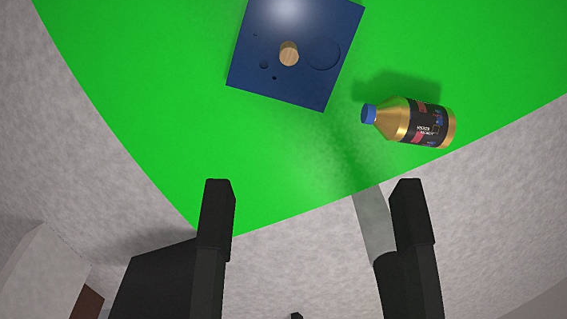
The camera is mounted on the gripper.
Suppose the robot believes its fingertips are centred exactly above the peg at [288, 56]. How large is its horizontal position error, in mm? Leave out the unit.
9
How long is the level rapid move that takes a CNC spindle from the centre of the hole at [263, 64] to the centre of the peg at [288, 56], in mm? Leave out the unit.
40
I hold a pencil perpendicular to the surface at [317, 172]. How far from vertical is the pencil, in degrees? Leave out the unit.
0
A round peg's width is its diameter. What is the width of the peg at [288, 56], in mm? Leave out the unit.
24
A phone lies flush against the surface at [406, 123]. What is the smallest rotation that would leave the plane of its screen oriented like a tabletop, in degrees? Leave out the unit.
15
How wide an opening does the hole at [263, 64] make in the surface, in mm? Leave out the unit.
13
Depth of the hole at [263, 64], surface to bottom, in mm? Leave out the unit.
6
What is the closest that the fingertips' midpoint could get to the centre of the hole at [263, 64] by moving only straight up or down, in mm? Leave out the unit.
49
